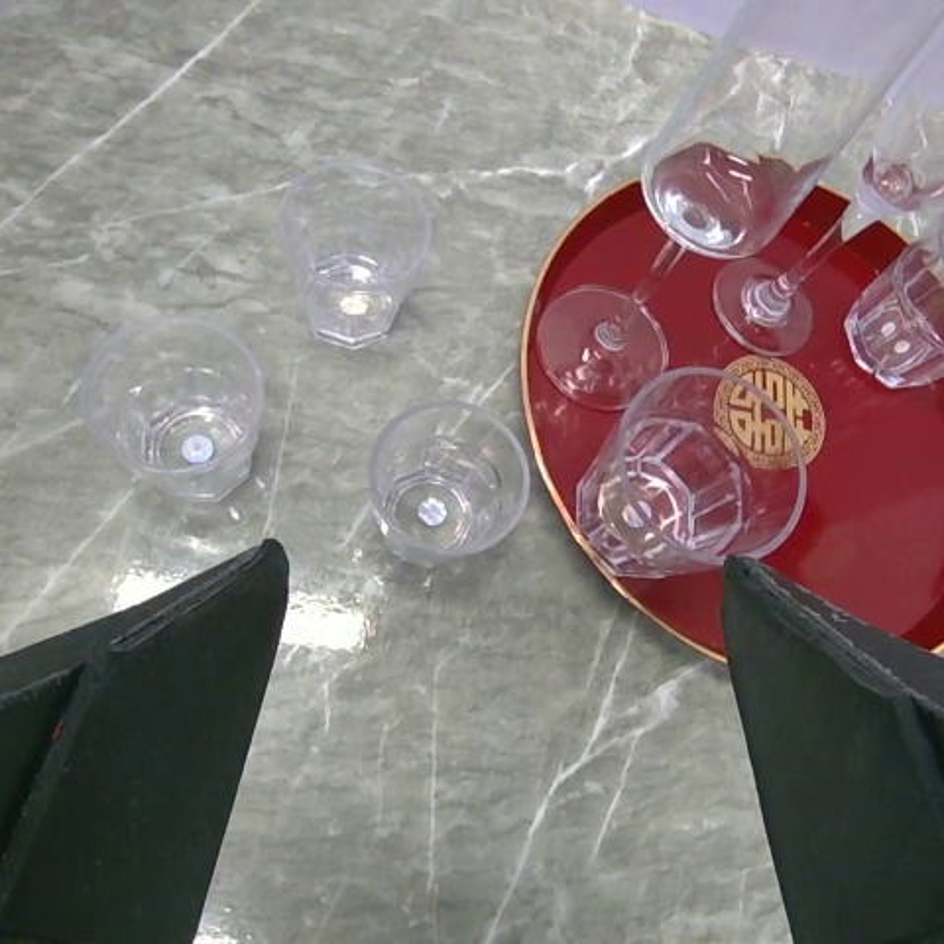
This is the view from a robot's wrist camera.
Must the tray at (903, 539) travel right to line up horizontally with the gripper, which stays where it is? (yes/no)
no

Up or down in the image: which way must the short tumbler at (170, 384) move to reach the tray at (903, 539)?
down

Should the short tumbler go left or right, in this view, to end up in line with the gripper?
right

the move from the gold emblem at (746, 431) to the short tumbler at (170, 384) in camera left/right, up/down, forward/back? Answer in cm. Round it. Use signs: + is right and up and forward.
-26, 2, 0

